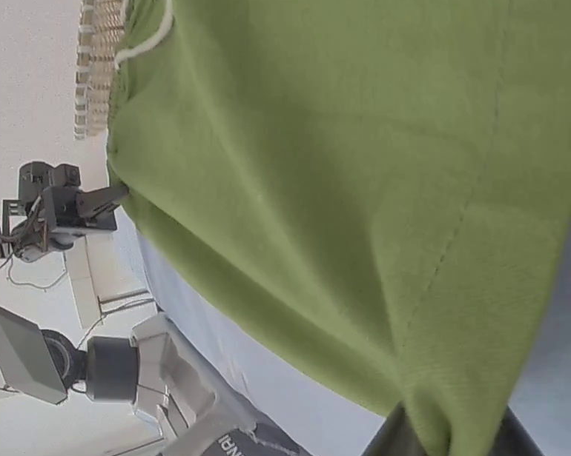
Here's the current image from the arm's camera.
<question>Who's farther from the camera here, the spot at pixel (111, 283) or the spot at pixel (294, 81)?</question>
<answer>The spot at pixel (111, 283).</answer>
<question>Of the spot at pixel (295, 372) and the spot at pixel (156, 330), which is a longer way from the camera?</question>
<answer>The spot at pixel (156, 330).</answer>
<question>Can you tell how much farther the camera is from the spot at pixel (210, 407) than from the spot at pixel (376, 386)? A rough figure will do. Say it as you would aloud.</question>
<answer>Twenty centimetres.</answer>
<question>If I'm looking through this camera, how far away is the spot at pixel (190, 361)? A rough figure will do. Say it as you would aloud.</question>
<answer>Forty-one centimetres.</answer>
<question>Give me the direct distance from the spot at pixel (295, 372) to the spot at pixel (156, 330). A rough figure will do. Say it as you would aloud.</question>
<answer>Thirty-seven centimetres.</answer>
<question>Checking: how far is the spot at pixel (376, 386) from the spot at pixel (190, 361)? A rough figure will do. Say it as you would aloud.</question>
<answer>Thirty-two centimetres.</answer>
